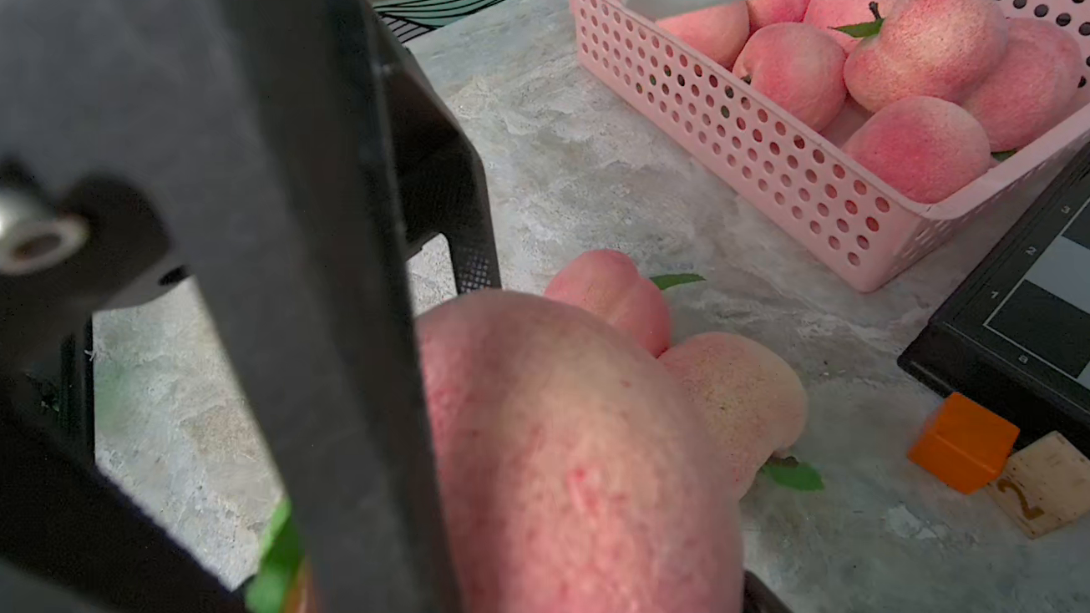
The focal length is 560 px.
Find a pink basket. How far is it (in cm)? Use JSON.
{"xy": [755, 151], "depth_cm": 37.3}
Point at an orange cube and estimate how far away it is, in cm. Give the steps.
Pixel: (962, 443)
Edges: (944, 482), (986, 409)
Size in the image = √((986 − 944)² + (482 − 409)²) = 84 px
True size ≈ 3.9 cm
Distance from the camera = focal length × true size ÷ size in the image = 560 × 3.9 ÷ 84 = 26.0 cm
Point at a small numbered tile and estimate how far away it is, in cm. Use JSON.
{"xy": [1050, 483], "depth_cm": 25.4}
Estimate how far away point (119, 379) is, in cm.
39.3
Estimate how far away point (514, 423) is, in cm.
7.9
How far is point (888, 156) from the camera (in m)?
0.33
